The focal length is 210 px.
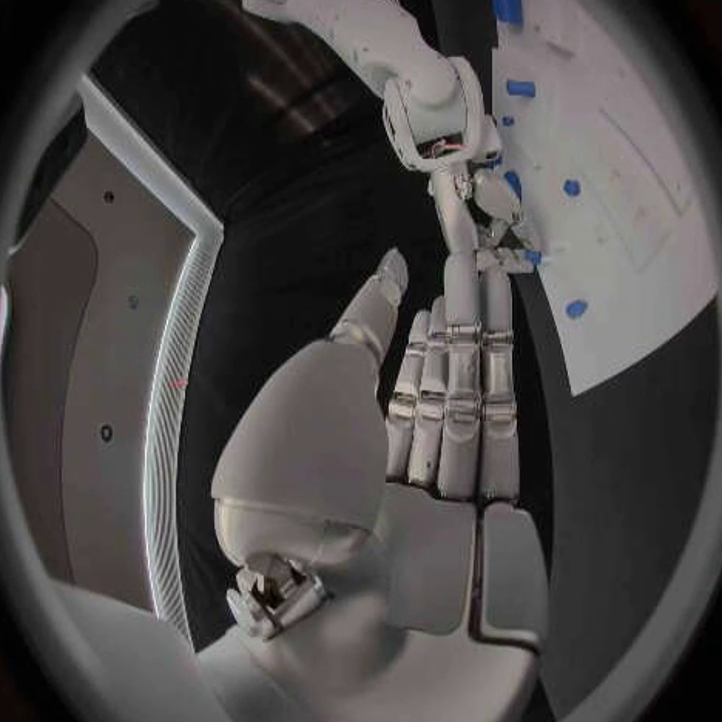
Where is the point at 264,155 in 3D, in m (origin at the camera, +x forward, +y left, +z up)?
(1.000, 0.611, 1.030)

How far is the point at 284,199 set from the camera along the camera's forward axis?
3.524 feet

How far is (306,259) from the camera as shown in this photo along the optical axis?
2.866 ft

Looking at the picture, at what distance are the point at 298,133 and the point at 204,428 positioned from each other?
143.3cm

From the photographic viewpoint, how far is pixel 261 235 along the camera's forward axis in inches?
42.21

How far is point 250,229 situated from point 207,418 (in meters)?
0.951

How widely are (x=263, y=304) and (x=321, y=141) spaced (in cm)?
89.3

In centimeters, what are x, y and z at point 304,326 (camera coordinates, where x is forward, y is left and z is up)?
(78.7, 21.5, 10.6)

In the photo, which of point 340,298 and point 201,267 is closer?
point 340,298

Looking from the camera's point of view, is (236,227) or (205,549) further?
(236,227)

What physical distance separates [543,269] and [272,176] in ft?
4.891

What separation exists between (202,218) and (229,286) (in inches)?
27.29

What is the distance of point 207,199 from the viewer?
1198 millimetres

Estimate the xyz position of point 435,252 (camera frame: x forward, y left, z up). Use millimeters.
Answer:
(671, -260, 304)

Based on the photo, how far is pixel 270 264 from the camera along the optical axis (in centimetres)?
96.3

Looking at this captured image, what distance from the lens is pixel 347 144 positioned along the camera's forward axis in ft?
3.296

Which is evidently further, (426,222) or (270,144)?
(270,144)

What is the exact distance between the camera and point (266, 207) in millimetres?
1137

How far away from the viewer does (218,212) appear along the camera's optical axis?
4.240ft

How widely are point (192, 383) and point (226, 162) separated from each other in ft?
3.817

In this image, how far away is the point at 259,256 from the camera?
1.019 meters
